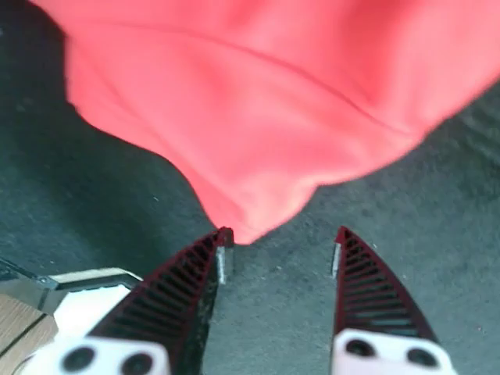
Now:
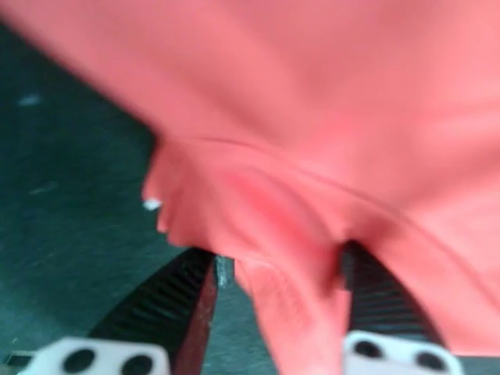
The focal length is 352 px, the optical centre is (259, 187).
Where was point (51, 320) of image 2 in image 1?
[78, 229]
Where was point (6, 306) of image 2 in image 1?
[45, 223]
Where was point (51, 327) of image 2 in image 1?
[80, 238]
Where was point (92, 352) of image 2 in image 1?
on the gripper
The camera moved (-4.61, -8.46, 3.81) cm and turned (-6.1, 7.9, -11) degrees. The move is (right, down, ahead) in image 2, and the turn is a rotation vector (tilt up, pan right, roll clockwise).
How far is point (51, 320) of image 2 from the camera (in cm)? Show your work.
Same point in image 1: (78, 229)
Lens distortion: small
Without the rotation = (78, 229) rotated by (6.1, -7.9, 11) degrees = (11, 150)
Disparity in y = 150 − 320 = -170 px
Pixels from centre = 150 − 187 = -37 px
Depth = (focal length × move down − pixels from centre × move ahead) / disparity = (352 × (-8.46) − (-37) × 3.81) / (-170) = (-2977.92 − (-140.97)) / (-170) = -2836.95 / (-170) = 16.7 cm
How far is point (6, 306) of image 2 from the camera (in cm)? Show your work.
Same point in image 1: (45, 223)
Lens distortion: small
Without the rotation = (45, 223) rotated by (6.1, -7.9, 11) degrees = (-28, 137)
Disparity in y = 137 − 306 = -169 px
Pixels from centre = 137 − 187 = -50 px
Depth = (focal length × move down − pixels from centre × move ahead) / disparity = (352 × (-8.46) − (-50) × 3.81) / (-169) = (-2977.92 − (-190.5)) / (-169) = -2787.42 / (-169) = 16.5 cm
